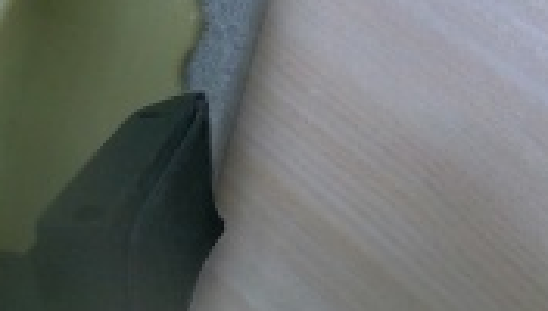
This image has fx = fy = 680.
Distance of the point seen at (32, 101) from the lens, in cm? 13.6
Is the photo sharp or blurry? The photo is blurry and lacks fine detail.
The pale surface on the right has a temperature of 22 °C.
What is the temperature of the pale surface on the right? 22 °C
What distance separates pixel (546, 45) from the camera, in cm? 15.4
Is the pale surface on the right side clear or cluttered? It is clear, with nothing lying on it.
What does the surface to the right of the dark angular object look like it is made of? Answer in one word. Wood
